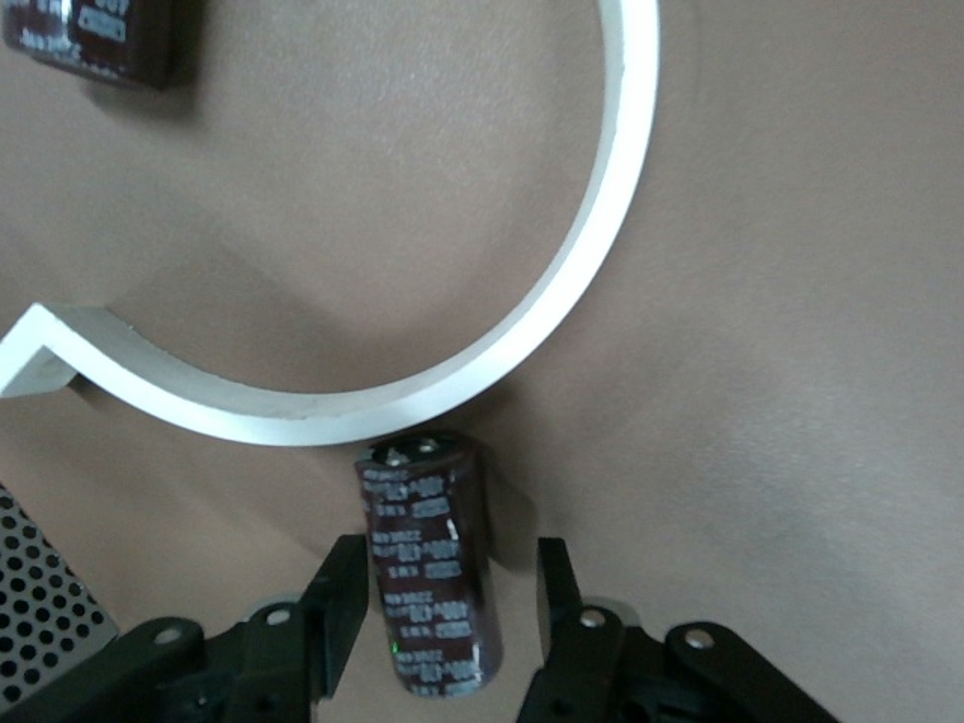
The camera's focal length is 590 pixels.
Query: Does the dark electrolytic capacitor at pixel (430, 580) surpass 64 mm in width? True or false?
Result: False.
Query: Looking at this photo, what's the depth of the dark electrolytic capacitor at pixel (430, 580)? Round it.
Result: 14 cm.
